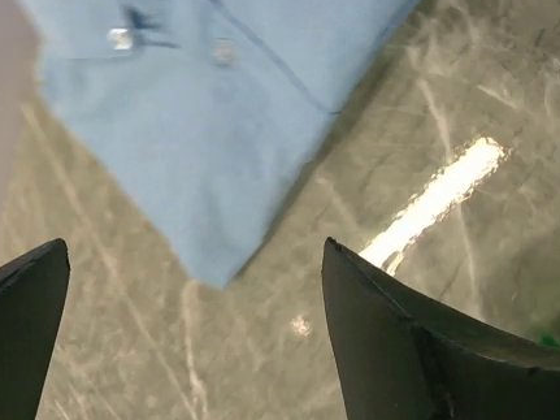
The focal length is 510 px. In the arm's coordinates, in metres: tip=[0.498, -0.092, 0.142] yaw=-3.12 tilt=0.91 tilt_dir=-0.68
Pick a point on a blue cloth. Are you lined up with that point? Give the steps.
Blue cloth: pixel (213, 17)
Spot straight below the gripper: (388, 167)
Error right in the picture ≈ -0.076 m
Error up in the picture ≈ 0.064 m
Picture right, in the arm's axes = (cos(yaw), sin(yaw)) = (cos(-3.12), sin(-3.12)) = (-1.000, -0.022)
Picture up, in the arm's axes = (-sin(yaw), cos(yaw)) = (0.022, -1.000)
Move = error right * picture right + error up * picture up = -0.076 * (-1.000, -0.022) + 0.064 * (0.022, -1.000) = (0.077, -0.062) m
New position = tip + move = (0.498, -0.092) + (0.077, -0.062) = (0.575, -0.154) m
Length of the move = sqrt(0.077^2 + (-0.062)^2) = 0.099 m
Lined up (within 0.02 m)? 0.099 >= 0.02, so no
